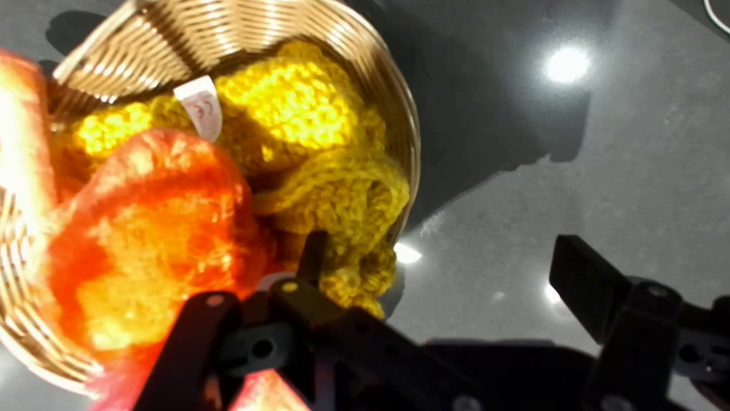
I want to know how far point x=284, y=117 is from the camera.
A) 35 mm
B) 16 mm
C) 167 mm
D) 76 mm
C)
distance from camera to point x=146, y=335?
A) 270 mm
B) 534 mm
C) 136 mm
C)
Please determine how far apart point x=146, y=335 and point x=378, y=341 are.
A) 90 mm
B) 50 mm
A)
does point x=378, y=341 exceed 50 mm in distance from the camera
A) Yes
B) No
A)
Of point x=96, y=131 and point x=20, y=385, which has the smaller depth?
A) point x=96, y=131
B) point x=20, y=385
A)
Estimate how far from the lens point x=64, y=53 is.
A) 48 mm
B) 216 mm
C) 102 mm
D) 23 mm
B)
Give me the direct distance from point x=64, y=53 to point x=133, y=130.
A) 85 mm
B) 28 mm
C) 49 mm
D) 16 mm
A)
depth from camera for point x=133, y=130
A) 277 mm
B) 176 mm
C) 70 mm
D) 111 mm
B)
